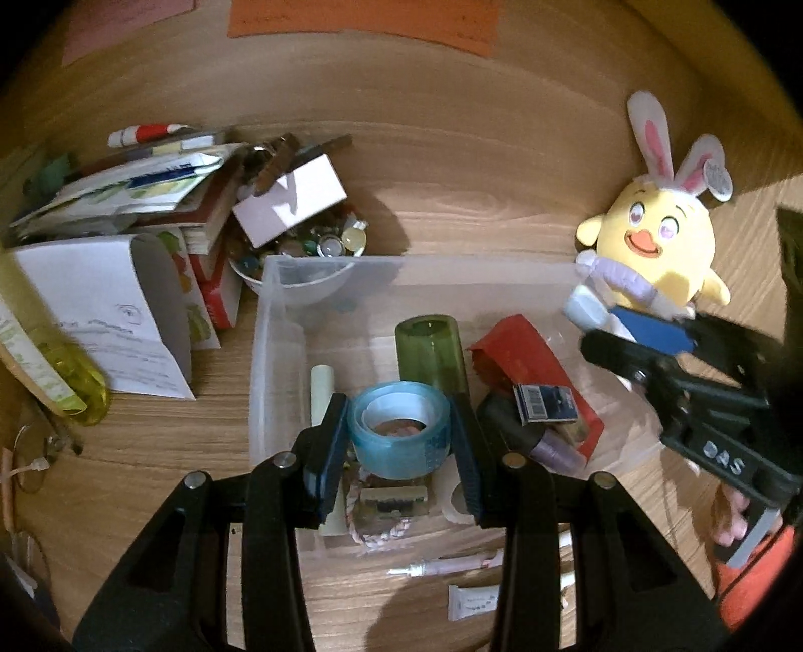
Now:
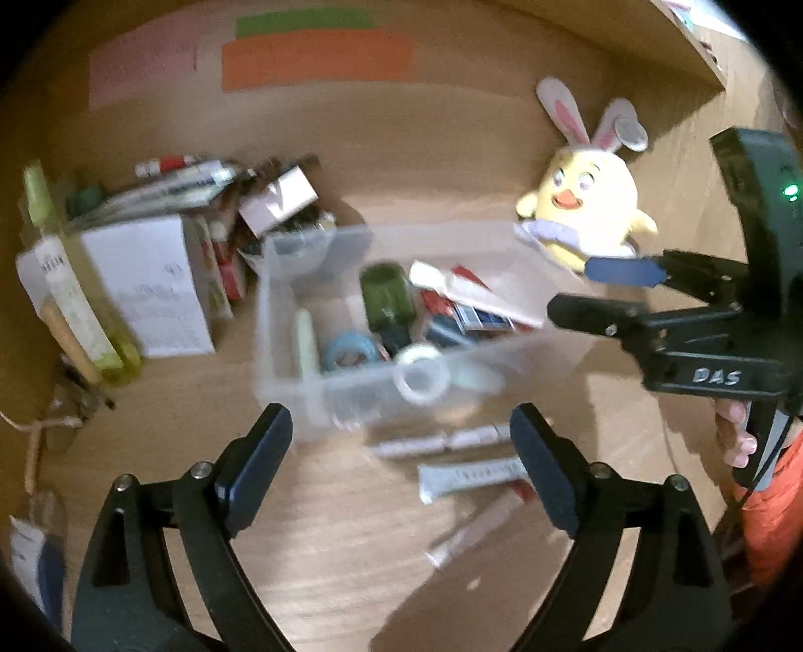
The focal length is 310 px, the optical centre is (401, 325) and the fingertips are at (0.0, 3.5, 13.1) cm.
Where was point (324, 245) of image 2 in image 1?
[345, 269]
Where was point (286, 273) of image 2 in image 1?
[292, 303]
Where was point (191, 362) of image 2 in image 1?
[167, 409]
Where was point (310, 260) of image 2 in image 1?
[325, 286]
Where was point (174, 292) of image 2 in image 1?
[134, 334]
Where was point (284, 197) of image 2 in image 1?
[299, 196]
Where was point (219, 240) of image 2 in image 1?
[199, 254]
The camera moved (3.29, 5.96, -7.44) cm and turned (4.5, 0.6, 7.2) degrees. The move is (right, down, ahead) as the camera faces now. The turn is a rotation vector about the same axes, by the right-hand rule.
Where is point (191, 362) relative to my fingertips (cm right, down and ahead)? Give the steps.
Match in image 1: (167, 409)
Lens distortion: too large to triangulate
Depth by eye ≈ 23.4 cm
Right of the camera ≈ -19.1 cm
Down from the camera ≈ 3.4 cm
Offset = (right, down, depth) - fingertips = (-19.1, 3.4, 23.4) - (0.0, 3.5, 13.1) = (-19.1, -0.1, 10.3) cm
If I closed now, would that point be between the fingertips? no
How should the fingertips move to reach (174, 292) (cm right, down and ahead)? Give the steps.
Match in image 1: (134, 334)
Lens distortion: too large to triangulate
Depth by eye ≈ 19.7 cm
Right of the camera ≈ -18.1 cm
Down from the camera ≈ -2.6 cm
Offset = (right, down, depth) - fingertips = (-18.1, -2.6, 19.7) - (0.0, 3.5, 13.1) = (-18.1, -6.1, 6.6) cm
If I closed now, would that point be between the fingertips? no
